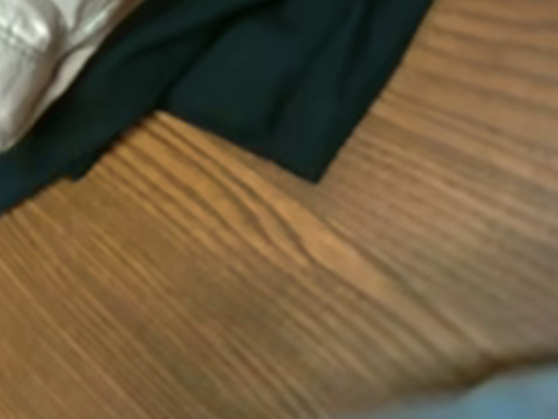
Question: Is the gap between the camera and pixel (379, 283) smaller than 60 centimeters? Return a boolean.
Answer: True

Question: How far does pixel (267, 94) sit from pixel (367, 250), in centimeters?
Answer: Roughly 6.4 centimeters.

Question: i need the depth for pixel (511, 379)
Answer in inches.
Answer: Roughly 9.8 inches.

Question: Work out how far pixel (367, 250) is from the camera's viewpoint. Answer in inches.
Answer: Roughly 10.7 inches.

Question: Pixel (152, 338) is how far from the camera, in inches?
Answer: Roughly 11.4 inches.

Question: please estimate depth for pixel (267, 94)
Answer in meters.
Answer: Roughly 0.277 meters.

